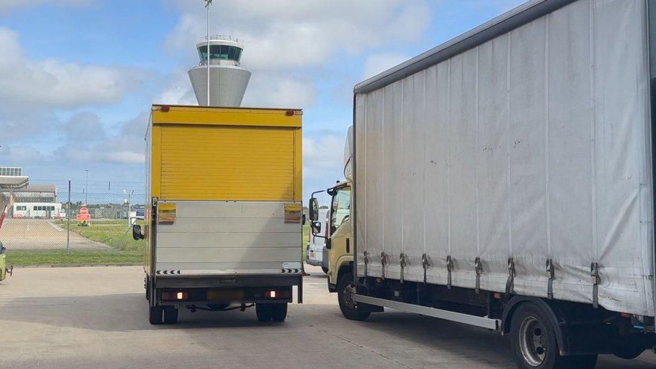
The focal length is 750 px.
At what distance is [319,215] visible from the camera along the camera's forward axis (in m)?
23.2

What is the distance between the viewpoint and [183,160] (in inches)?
462

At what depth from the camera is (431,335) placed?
36.9ft

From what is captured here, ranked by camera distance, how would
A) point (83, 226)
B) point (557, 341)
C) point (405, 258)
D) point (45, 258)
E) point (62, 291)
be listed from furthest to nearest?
point (83, 226), point (45, 258), point (62, 291), point (405, 258), point (557, 341)

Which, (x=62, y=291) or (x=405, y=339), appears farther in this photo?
(x=62, y=291)

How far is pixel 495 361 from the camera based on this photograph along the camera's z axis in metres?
9.07

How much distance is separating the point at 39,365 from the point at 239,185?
4297mm

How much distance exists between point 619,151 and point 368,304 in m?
6.52

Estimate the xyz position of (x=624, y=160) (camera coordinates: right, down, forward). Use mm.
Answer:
(2512, -207, 6311)

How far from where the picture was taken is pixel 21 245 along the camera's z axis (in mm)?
35293

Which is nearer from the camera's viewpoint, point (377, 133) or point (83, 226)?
point (377, 133)

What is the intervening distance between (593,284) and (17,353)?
7083mm

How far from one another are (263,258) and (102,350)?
2980 millimetres

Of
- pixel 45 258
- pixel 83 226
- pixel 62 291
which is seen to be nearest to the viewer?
pixel 62 291

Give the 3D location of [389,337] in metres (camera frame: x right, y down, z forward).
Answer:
(0.90, 2.25, 10.95)

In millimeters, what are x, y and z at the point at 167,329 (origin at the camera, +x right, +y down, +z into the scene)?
(-2514, 2278, 11767)

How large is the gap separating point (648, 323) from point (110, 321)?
9.27 metres

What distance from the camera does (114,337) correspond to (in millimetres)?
10880

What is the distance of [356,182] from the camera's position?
39.8 ft

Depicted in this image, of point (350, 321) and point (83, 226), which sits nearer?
point (350, 321)

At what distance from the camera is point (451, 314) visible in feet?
30.9

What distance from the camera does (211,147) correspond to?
38.9ft

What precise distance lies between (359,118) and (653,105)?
6.28 meters
